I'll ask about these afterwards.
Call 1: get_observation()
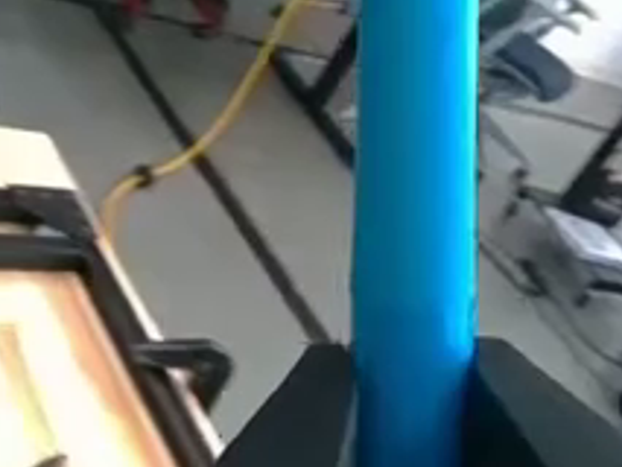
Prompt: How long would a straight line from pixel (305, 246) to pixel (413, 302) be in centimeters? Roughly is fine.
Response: Looks like 273 centimeters.

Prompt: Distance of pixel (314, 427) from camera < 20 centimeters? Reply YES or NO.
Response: YES

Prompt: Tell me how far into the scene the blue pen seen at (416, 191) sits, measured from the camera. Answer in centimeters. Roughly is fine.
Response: About 10 centimeters from the camera.

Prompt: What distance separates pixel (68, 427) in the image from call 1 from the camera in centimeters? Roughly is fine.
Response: I'd estimate 61 centimeters.

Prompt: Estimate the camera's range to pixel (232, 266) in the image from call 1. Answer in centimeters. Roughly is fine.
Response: It's 254 centimeters away.

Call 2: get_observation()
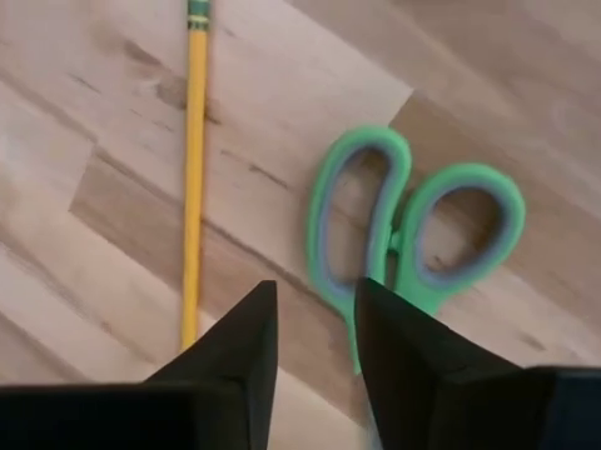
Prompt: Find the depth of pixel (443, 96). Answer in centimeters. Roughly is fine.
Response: I'd say 14 centimeters.

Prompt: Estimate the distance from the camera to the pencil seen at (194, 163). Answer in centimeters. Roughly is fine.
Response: It's roughly 16 centimeters from the lens.

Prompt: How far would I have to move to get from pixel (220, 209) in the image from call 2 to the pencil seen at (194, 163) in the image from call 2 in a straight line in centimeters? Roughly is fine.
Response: It comes to 2 centimeters.

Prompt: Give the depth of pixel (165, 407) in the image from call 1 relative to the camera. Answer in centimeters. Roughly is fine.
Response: 66 centimeters.

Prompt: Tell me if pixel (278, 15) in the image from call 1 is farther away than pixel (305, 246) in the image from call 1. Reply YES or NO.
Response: YES

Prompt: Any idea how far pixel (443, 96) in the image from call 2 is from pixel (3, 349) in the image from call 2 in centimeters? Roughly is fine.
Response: About 28 centimeters.

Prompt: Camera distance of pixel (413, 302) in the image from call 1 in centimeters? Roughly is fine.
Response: 10 centimeters from the camera.

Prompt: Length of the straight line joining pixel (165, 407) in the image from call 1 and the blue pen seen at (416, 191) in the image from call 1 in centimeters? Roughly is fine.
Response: Best guess: 59 centimeters.

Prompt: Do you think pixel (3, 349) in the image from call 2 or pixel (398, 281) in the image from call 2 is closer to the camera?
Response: It looks like pixel (398, 281) in the image from call 2 is nearer.

